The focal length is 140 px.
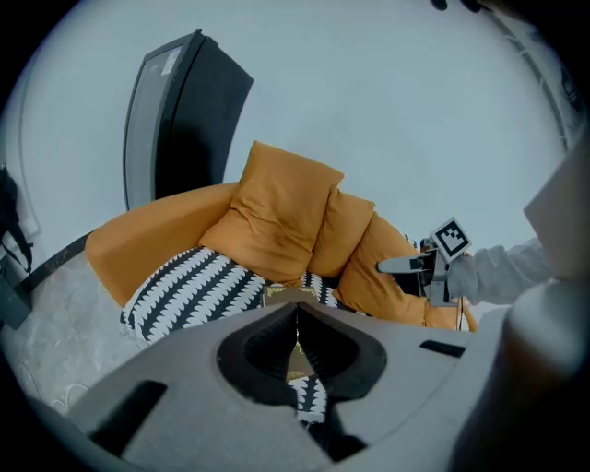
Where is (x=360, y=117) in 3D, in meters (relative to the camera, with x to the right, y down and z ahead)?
(0.270, -0.498, 0.453)

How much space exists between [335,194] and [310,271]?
0.960 ft

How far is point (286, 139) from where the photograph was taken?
550 mm

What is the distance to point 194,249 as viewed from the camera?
14.58 inches

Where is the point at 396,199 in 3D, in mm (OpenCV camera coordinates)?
(465, -166, 557)

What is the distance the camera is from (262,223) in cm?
43.5

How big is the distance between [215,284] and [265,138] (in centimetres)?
62.6

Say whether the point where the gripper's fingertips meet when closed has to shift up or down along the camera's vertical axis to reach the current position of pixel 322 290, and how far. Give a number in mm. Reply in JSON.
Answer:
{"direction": "down", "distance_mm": 134}

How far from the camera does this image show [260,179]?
0.447m

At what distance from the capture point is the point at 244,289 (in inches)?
13.36

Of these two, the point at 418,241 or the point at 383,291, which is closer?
the point at 383,291

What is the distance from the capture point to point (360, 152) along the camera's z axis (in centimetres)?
51.4

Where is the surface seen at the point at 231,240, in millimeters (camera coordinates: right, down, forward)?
(-200, 15, 405)

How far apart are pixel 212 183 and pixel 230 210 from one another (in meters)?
0.272

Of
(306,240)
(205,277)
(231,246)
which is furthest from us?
(306,240)

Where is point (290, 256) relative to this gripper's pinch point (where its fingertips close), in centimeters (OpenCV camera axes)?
(-2.8, 1.7, 33.6)

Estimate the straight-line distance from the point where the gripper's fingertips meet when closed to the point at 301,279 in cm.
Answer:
36.1

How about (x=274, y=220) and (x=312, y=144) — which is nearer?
(x=274, y=220)

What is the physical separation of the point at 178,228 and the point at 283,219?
0.304 meters

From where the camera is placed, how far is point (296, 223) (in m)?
0.458

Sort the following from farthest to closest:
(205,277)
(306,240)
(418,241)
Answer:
(418,241), (306,240), (205,277)

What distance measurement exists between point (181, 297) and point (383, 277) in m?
0.597

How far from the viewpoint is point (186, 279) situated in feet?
0.934

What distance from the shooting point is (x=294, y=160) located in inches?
17.68

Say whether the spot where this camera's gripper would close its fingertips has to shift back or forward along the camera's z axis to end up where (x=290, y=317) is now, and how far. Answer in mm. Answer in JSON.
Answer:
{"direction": "back", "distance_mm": 19}

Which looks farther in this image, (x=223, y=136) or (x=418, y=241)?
(x=418, y=241)

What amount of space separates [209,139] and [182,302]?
58.4 cm
